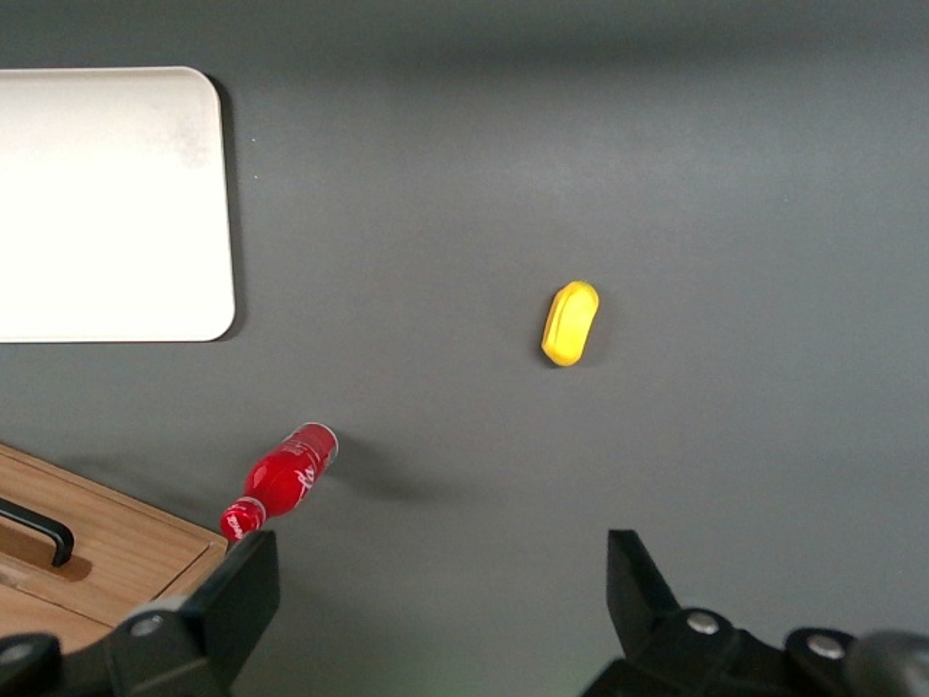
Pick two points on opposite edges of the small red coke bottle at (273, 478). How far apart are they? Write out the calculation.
Physical span ~ 5.1 cm
Edges: (258, 463), (298, 503)
Span in the image = sqrt((298 - 258)**2 + (503 - 463)**2) = 57 px
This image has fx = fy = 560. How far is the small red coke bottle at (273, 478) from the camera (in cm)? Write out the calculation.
Depth = focal length * physical span / span in the image = 560 * 5.1 / 57 = 50.1 cm
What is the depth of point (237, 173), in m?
0.555
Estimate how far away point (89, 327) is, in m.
0.578
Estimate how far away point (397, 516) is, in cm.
61.1
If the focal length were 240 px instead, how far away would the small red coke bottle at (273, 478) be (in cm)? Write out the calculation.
Depth = focal length * physical span / span in the image = 240 * 5.1 / 57 = 21.5 cm
